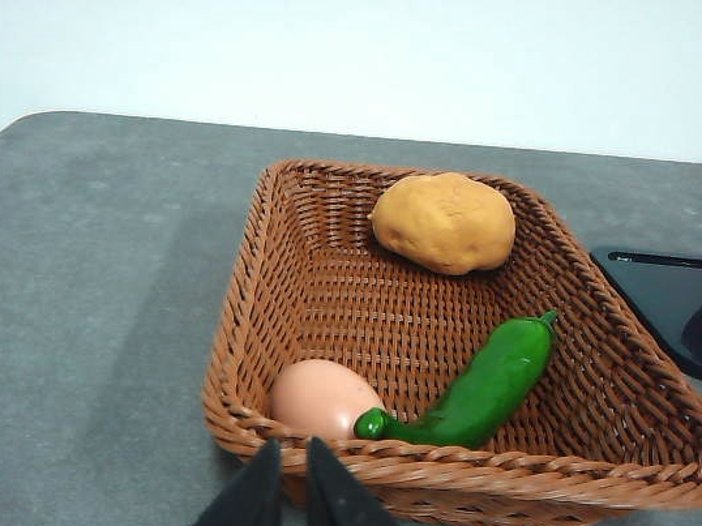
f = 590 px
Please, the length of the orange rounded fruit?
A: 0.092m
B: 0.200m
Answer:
A: 0.092m
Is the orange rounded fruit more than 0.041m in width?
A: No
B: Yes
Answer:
B: Yes
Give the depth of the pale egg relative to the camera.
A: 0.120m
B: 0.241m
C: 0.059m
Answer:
B: 0.241m
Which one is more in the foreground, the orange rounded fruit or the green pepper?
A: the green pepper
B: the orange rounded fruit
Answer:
A: the green pepper
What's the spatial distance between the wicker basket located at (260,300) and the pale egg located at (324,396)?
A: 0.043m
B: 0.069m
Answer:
B: 0.069m
